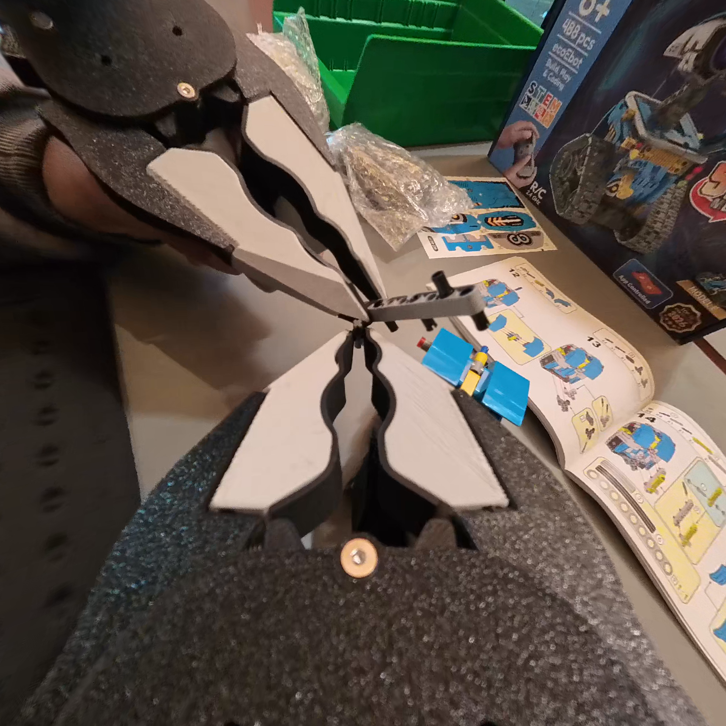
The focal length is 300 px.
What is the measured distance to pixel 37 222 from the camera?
0.559ft

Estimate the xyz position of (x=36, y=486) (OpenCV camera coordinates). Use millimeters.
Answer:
(-152, 57, 141)

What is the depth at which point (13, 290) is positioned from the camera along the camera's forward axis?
18.2 cm

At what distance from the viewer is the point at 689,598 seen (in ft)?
0.627

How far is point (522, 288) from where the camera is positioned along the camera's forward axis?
29.8 centimetres

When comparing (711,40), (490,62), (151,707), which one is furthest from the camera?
(490,62)

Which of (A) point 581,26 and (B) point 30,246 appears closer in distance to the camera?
(B) point 30,246

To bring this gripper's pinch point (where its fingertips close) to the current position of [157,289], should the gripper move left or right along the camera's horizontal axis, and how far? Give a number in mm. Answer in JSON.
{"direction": "left", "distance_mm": 150}

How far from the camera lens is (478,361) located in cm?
19.3

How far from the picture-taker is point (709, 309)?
0.926 ft

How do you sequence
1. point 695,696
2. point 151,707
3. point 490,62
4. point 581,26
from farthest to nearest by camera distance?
point 490,62 → point 581,26 → point 695,696 → point 151,707

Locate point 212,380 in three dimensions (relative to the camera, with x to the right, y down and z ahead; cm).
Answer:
(-10.0, 1.2, 20.1)

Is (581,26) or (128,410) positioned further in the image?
(581,26)

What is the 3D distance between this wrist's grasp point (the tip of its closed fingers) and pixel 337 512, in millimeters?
109

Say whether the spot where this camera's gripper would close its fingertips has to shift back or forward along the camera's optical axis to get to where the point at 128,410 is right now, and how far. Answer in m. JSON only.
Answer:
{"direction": "forward", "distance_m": 0.031}

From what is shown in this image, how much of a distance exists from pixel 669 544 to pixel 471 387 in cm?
17.3

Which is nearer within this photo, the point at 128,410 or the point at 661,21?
the point at 128,410

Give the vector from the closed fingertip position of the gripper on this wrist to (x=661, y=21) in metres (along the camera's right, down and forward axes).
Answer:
(0.234, -0.252, 0.086)

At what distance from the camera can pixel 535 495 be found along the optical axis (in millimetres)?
65

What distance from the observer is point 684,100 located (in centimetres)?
24.4

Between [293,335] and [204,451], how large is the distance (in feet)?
0.527

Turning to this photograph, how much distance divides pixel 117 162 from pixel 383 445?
133 mm

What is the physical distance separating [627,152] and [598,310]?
0.146 m

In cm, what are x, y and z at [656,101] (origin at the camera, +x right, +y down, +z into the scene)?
(24.8, -22.1, 25.8)

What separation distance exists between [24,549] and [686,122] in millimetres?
507

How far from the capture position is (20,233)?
0.173 m

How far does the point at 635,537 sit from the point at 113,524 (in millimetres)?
302
